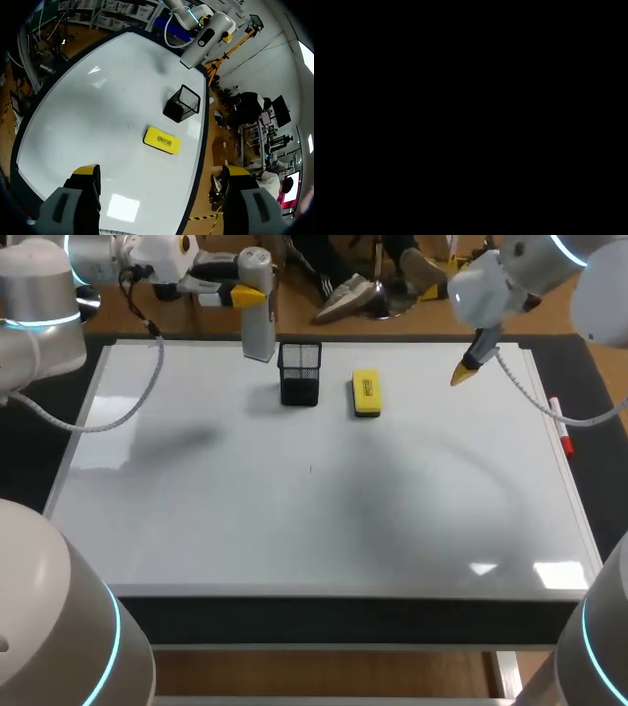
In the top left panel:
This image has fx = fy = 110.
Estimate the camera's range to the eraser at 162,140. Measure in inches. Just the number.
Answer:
11.8
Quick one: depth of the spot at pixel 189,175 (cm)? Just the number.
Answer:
31.6
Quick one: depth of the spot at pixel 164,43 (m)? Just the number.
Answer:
0.602
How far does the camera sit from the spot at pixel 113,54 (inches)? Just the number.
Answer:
15.0
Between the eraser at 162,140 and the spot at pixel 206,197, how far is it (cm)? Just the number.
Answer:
152.3
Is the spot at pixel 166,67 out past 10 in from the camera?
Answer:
Yes.
